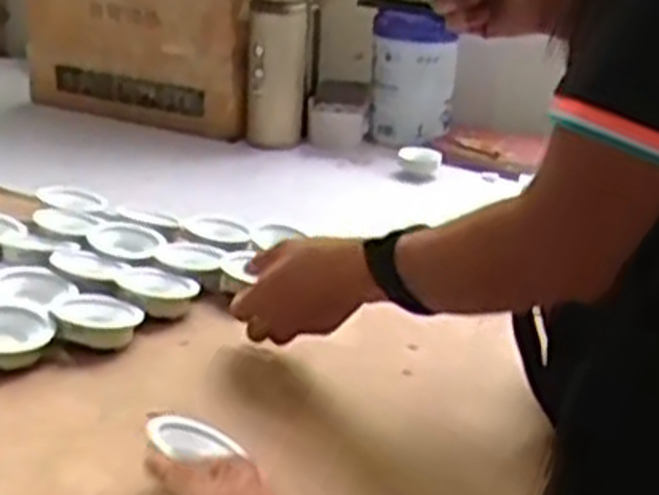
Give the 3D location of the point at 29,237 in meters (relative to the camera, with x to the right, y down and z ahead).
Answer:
(-0.300, -0.011, 1.058)

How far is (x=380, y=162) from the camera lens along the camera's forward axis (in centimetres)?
151.2

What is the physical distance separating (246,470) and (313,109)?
1067mm

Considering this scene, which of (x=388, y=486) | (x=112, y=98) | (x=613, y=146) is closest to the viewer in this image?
(x=613, y=146)

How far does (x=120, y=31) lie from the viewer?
1.573 m

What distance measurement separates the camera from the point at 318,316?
0.804m

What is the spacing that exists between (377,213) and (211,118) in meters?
0.295

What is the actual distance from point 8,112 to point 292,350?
3.479 feet

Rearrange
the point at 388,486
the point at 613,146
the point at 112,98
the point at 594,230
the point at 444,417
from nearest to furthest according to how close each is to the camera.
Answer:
the point at 613,146 < the point at 594,230 < the point at 388,486 < the point at 444,417 < the point at 112,98

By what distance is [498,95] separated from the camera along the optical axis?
1.552 metres

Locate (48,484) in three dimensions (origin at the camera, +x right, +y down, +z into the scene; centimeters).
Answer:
(-18.3, 15.5, 69.2)

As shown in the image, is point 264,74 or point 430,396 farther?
point 264,74

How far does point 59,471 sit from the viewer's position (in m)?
0.703

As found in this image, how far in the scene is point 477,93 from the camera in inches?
62.49

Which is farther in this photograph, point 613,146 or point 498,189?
point 498,189

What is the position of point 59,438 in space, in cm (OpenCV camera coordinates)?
(-18.9, 13.4, 74.1)

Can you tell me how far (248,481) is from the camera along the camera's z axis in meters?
0.544

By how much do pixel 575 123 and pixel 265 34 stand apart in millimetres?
1021

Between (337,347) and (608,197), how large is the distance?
360 millimetres

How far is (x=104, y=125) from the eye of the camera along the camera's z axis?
67.39 inches

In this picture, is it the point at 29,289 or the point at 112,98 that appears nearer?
the point at 29,289

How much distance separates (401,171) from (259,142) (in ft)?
0.844

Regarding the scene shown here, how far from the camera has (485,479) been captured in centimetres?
73.1
